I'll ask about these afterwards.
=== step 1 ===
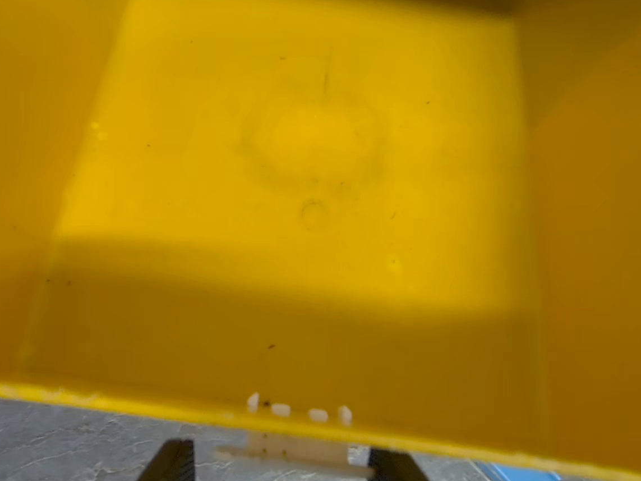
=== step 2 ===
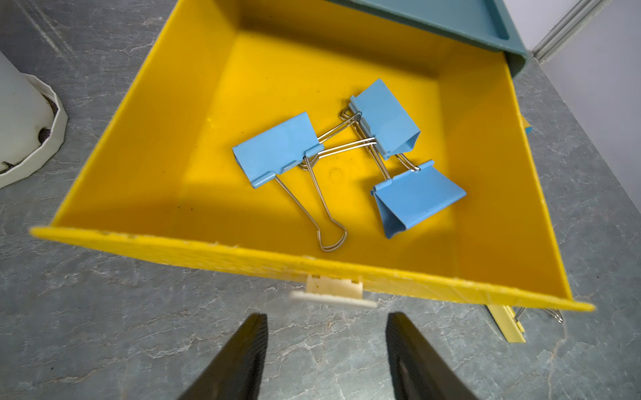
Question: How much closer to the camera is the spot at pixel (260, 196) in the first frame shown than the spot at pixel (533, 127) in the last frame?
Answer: 13.1 inches

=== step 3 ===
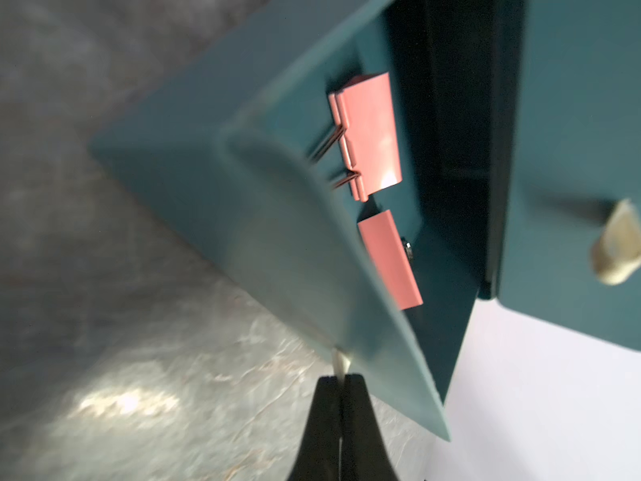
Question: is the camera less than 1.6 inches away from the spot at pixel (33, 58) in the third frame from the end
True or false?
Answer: false

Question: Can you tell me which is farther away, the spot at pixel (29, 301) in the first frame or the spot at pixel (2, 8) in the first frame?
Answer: the spot at pixel (29, 301) in the first frame

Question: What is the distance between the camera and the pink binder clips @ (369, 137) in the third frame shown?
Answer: 5.1 inches

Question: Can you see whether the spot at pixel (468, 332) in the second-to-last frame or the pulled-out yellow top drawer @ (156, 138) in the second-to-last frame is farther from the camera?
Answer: the spot at pixel (468, 332) in the second-to-last frame

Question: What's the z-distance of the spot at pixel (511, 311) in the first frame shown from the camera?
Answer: 5.7 inches

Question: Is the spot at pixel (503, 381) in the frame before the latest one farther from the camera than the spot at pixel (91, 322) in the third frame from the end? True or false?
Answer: true

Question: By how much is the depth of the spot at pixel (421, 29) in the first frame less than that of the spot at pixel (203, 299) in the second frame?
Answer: 2.6 inches

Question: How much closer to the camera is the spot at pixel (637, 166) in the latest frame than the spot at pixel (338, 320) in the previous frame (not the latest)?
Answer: 7.1 inches

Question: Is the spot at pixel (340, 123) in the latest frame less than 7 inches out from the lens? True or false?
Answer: true

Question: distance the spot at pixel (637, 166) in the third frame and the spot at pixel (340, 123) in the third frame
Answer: 4.1 inches

